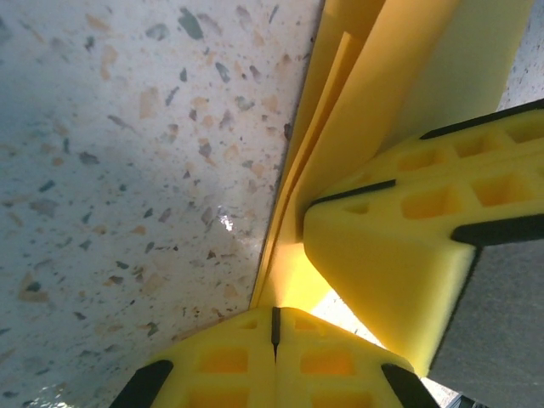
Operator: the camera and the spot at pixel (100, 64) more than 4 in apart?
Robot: No.
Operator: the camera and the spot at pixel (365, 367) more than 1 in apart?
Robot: Yes.
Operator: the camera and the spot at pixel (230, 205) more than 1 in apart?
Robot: Yes.
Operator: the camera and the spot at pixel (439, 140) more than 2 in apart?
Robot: Yes.
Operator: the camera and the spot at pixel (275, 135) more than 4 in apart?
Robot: No.
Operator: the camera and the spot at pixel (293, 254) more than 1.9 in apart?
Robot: Yes.
